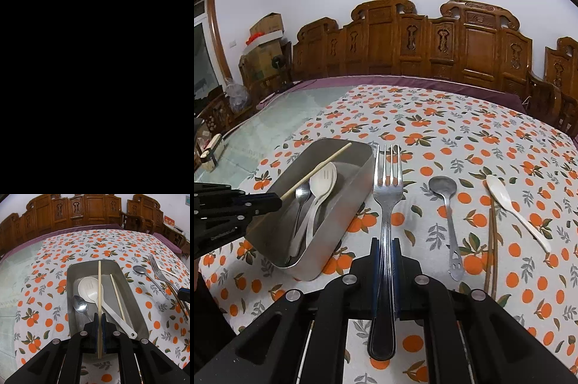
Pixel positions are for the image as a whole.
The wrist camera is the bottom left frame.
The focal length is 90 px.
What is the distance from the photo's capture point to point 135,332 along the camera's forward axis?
5.90 inches

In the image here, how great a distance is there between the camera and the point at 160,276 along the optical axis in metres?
0.139

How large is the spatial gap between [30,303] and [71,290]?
137 mm

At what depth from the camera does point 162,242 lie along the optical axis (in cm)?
70.0

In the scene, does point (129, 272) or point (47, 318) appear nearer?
point (47, 318)

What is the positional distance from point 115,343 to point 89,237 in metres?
0.490

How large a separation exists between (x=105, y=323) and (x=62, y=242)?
47.9 centimetres

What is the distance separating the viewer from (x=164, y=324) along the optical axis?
0.540ft

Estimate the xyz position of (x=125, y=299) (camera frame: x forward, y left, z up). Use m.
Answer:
(0.195, -0.069, -0.024)

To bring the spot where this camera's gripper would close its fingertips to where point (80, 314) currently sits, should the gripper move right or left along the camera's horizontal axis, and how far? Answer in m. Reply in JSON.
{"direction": "left", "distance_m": 0.040}

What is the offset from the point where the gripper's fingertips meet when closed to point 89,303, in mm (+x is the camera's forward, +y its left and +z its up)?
(76, 19, 7)

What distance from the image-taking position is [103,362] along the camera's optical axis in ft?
0.429

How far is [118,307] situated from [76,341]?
150 millimetres

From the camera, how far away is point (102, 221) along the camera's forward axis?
0.946 m

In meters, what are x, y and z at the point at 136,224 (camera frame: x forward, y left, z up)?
(0.643, -0.397, 0.640)

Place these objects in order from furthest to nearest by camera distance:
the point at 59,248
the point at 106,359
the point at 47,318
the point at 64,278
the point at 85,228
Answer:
the point at 85,228 > the point at 59,248 > the point at 64,278 > the point at 47,318 > the point at 106,359

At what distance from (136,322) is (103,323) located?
9.7 cm

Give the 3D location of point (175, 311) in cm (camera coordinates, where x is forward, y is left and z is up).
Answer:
(18.0, -23.7, -6.4)

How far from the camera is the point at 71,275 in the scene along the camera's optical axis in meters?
0.216

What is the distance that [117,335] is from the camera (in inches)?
2.86

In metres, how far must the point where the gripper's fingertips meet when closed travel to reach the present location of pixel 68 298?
0.071

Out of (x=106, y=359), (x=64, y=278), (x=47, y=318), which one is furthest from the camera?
(x=64, y=278)

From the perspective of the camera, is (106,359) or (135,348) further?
(106,359)

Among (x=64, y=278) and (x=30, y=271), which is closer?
(x=64, y=278)

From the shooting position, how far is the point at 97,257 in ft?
1.038

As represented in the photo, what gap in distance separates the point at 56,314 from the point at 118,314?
144 mm

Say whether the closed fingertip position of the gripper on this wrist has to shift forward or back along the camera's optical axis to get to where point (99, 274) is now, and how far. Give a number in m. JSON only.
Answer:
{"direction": "forward", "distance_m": 0.042}
